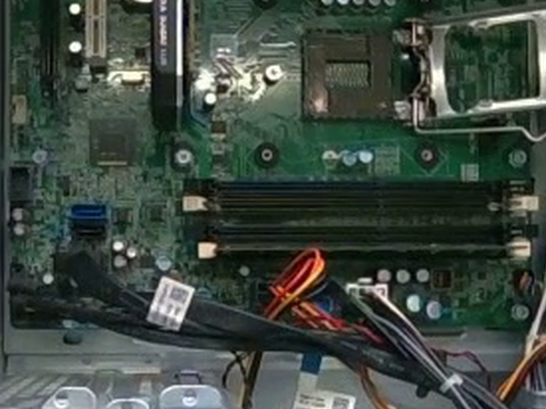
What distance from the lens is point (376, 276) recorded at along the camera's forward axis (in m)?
0.37

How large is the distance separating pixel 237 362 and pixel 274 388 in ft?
0.21

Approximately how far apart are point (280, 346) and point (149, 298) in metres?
0.05

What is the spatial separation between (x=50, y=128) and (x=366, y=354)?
175 mm

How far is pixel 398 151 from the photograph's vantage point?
38.5 cm

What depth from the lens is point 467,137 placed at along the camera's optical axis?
0.39 metres

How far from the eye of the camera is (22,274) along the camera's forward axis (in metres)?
0.34

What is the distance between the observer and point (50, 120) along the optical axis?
0.36 m

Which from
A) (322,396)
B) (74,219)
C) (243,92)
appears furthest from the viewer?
(243,92)

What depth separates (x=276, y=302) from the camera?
1.004ft

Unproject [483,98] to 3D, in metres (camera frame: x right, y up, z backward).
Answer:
(0.097, 0.049, -0.392)

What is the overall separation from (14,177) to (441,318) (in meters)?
0.21

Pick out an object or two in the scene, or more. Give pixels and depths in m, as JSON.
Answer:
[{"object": "motherboard", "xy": [324, 52], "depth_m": 0.383}]

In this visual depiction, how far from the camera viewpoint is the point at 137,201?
1.188ft

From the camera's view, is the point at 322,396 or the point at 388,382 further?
the point at 388,382

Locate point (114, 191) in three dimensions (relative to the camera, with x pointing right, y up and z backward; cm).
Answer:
(-7.4, 0.6, -36.1)

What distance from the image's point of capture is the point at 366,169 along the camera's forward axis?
0.38 metres
